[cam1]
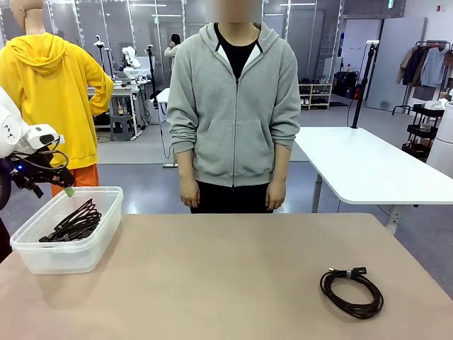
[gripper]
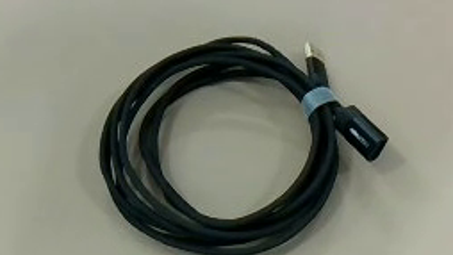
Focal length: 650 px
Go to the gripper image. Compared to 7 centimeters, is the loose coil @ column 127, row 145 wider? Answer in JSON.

{"estimate": true}

